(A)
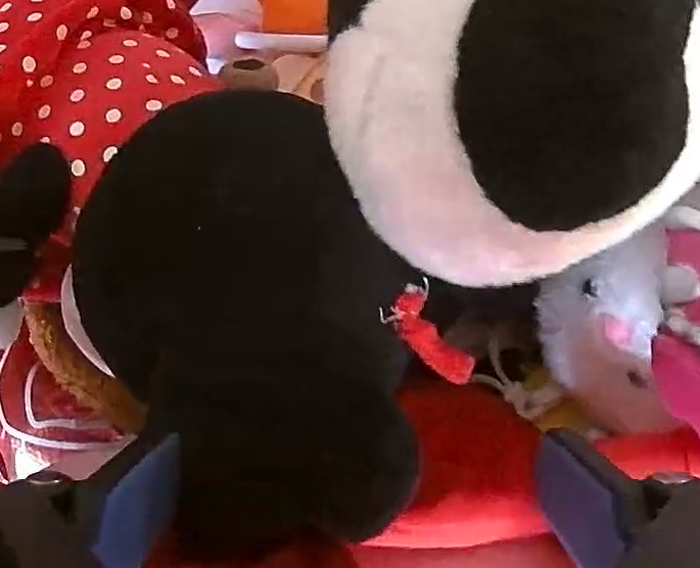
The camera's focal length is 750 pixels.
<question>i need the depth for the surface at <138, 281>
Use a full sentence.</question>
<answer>The distance between the lens and the surface at <138, 281> is 0.176 metres.</answer>
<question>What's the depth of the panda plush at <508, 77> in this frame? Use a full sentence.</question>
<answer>By my estimate, the panda plush at <508, 77> is 0.137 metres from the camera.</answer>
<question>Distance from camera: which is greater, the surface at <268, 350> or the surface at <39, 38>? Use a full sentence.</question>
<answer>Checking the surface at <268, 350> against the surface at <39, 38>, the farther from the camera turns out to be the surface at <39, 38>.</answer>
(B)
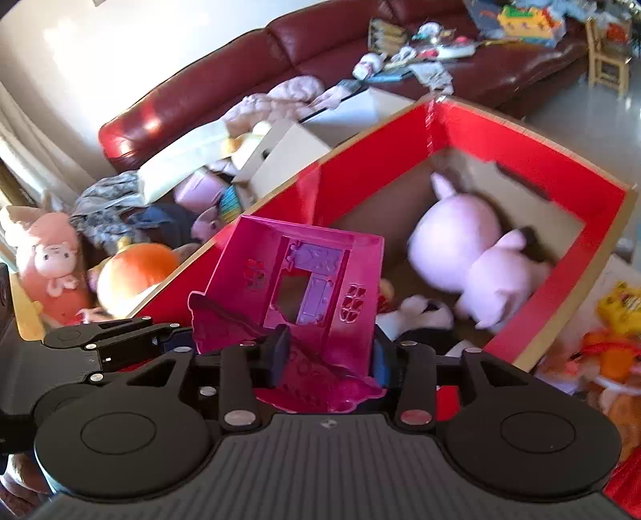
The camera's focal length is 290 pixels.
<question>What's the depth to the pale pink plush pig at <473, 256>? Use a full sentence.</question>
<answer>The pale pink plush pig at <473, 256> has a depth from the camera of 0.325 metres.</answer>
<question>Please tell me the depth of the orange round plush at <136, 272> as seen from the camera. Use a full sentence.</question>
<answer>The orange round plush at <136, 272> lies at roughly 0.480 metres from the camera.</answer>
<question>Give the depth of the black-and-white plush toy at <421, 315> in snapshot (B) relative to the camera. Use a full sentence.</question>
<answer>The camera's distance to the black-and-white plush toy at <421, 315> in snapshot (B) comes out to 0.343 metres.</answer>
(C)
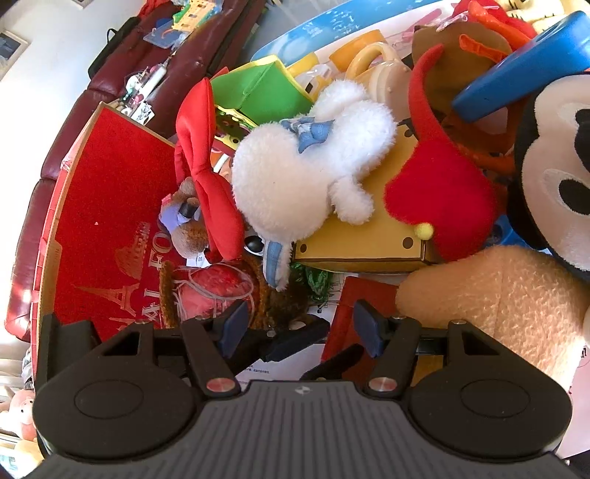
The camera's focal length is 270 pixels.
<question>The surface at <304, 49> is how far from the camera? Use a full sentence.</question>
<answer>In camera coordinates, the surface at <304, 49> has a depth of 0.411 metres.</answer>
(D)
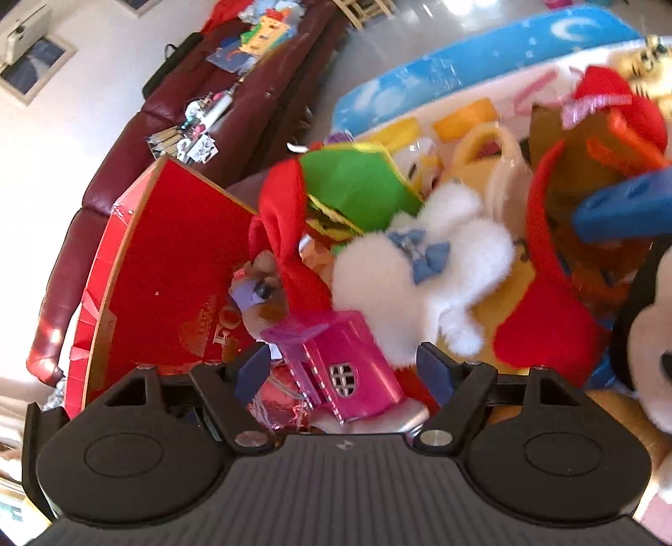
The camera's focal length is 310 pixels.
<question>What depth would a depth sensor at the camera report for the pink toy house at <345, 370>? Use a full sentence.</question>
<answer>By my estimate, the pink toy house at <345, 370> is 0.150 metres from the camera.</answer>
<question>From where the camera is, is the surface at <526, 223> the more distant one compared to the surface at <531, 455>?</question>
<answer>Yes</answer>
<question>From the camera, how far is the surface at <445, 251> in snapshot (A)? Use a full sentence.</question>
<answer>The distance from the camera to the surface at <445, 251> in snapshot (A) is 0.161 metres.</answer>
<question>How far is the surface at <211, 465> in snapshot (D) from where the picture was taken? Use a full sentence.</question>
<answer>Relative to the camera, the surface at <211, 465> in snapshot (D) sits at a depth of 0.045 metres.</answer>
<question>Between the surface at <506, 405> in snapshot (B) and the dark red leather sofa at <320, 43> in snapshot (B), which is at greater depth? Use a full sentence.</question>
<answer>Comparing the surface at <506, 405> in snapshot (B) with the dark red leather sofa at <320, 43> in snapshot (B), the object at greater depth is the dark red leather sofa at <320, 43> in snapshot (B).</answer>
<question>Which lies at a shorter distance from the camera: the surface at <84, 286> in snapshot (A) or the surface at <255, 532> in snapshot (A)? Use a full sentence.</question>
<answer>Between the surface at <84, 286> in snapshot (A) and the surface at <255, 532> in snapshot (A), the one that comes first in depth is the surface at <255, 532> in snapshot (A).</answer>
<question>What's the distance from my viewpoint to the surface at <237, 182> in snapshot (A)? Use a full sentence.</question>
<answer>The camera's distance to the surface at <237, 182> in snapshot (A) comes out to 0.175 metres.</answer>
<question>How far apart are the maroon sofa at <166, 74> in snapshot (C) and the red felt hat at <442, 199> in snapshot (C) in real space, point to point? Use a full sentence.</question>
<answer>The segment joining the maroon sofa at <166, 74> in snapshot (C) and the red felt hat at <442, 199> in snapshot (C) has a length of 1.717 metres.</answer>
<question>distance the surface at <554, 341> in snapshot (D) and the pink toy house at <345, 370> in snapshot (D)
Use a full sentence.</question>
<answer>The distance from the surface at <554, 341> in snapshot (D) to the pink toy house at <345, 370> in snapshot (D) is 0.105 metres.</answer>
